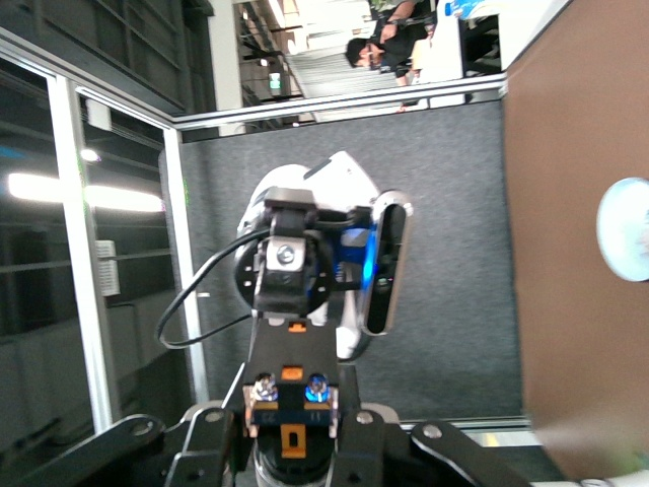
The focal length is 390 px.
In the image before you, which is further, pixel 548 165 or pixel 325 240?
pixel 548 165

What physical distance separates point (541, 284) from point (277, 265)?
43.60 inches

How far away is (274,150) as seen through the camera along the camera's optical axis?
1520 millimetres

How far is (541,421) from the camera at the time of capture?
1239 millimetres

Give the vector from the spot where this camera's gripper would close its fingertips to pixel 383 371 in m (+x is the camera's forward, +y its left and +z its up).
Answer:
(1.336, -0.228, -0.424)

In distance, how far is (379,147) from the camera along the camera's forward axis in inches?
57.19

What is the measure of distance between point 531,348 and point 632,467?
1.589 feet

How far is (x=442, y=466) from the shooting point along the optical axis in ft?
0.320

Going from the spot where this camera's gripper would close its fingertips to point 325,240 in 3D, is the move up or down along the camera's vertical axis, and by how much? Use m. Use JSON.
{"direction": "up", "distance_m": 0.063}

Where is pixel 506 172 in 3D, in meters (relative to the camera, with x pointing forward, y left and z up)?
(1.353, -0.622, 0.251)

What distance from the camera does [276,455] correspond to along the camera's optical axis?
11.8 cm

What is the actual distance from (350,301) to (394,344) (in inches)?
45.11

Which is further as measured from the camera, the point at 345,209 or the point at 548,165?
the point at 548,165

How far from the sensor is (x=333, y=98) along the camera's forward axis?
138.5cm

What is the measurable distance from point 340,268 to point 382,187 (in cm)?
112.1

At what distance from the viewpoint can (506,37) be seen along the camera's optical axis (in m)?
1.241

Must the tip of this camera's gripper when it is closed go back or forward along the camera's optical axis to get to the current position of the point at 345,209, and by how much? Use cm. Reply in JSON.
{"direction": "forward", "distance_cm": 18.6}

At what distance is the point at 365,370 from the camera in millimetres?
1510

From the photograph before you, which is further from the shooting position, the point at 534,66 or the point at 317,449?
the point at 534,66

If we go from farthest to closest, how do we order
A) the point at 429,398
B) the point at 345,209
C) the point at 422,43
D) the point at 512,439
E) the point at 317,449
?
the point at 422,43 > the point at 429,398 > the point at 512,439 > the point at 345,209 > the point at 317,449

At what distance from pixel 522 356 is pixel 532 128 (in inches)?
30.11

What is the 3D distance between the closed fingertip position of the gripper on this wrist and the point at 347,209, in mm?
210

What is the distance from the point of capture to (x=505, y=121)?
132.1 centimetres

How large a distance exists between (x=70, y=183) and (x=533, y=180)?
1235 millimetres

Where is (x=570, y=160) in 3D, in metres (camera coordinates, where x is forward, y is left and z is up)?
(0.924, -0.578, 0.201)

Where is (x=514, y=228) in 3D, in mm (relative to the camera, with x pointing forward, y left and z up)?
(1322, -635, 57)

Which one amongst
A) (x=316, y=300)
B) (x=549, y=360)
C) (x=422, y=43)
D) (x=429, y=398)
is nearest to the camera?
(x=316, y=300)
